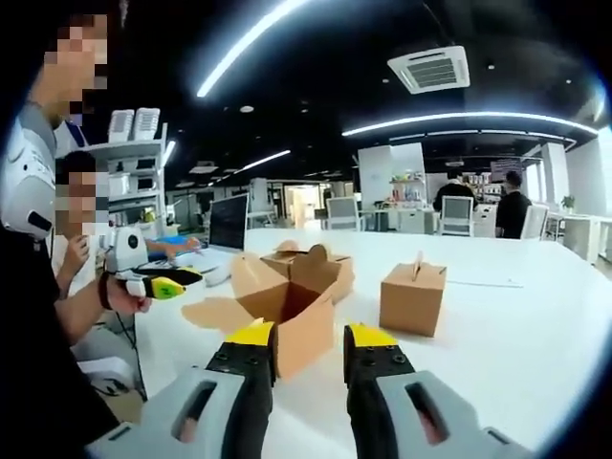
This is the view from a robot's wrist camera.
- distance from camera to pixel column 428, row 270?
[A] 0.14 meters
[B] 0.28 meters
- [B] 0.28 meters
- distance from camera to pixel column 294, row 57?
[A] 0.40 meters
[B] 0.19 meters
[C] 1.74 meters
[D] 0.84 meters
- [C] 1.74 meters
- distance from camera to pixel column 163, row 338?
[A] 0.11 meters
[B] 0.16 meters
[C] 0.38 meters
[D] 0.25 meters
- [D] 0.25 meters
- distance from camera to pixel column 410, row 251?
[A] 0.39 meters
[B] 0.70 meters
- [B] 0.70 meters
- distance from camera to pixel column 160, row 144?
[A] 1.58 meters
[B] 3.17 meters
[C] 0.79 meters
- [A] 1.58 meters
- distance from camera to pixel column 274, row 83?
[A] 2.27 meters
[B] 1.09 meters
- [A] 2.27 meters
